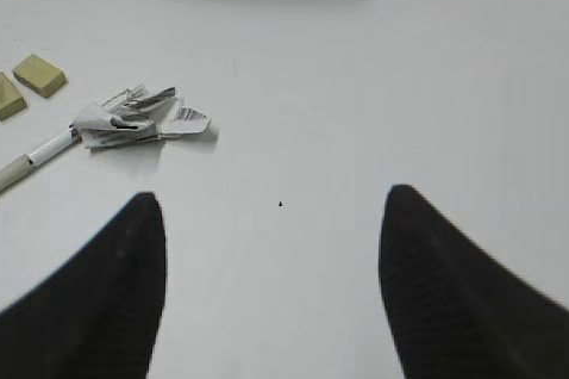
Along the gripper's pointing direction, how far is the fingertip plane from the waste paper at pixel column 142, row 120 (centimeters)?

27.3

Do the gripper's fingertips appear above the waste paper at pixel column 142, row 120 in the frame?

no

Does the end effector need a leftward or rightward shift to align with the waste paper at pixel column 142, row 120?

left

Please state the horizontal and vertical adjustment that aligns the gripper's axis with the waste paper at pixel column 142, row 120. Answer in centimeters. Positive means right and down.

[-8.9, 10.2]

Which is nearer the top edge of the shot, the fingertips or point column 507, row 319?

the fingertips

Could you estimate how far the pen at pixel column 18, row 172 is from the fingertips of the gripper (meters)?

0.314

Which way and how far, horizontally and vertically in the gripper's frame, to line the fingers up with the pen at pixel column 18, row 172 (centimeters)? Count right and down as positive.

[-16.4, 12.1]

